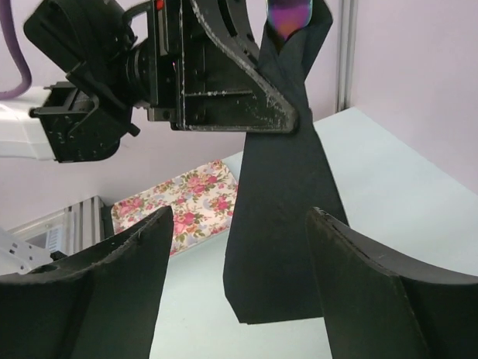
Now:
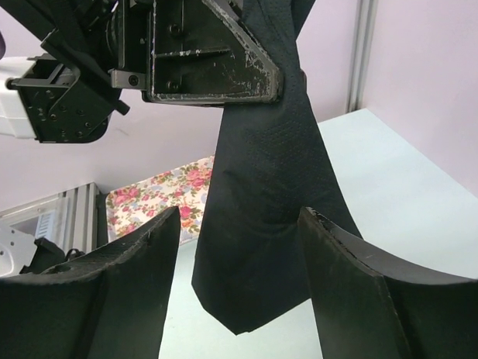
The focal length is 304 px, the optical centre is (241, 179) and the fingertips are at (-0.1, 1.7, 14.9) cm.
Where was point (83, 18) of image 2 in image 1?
[107, 55]
